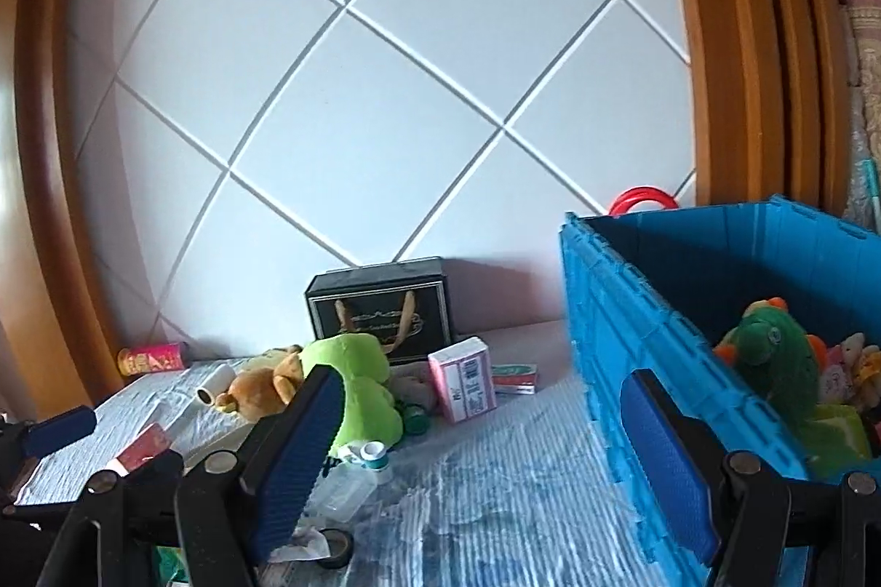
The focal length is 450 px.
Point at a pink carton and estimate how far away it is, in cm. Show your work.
Position in the image: (461, 371)
Endpoints: (437, 389), (491, 370)
Size in pixels = √((491 − 437)² + (389 − 370)²) = 57 px
True size ≈ 9.1 cm
Depth = focal length × true size / size in pixels = 450 × 9.1 / 57 = 71.8 cm
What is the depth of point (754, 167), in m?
0.862
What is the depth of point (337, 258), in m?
0.940
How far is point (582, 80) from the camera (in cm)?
89.7
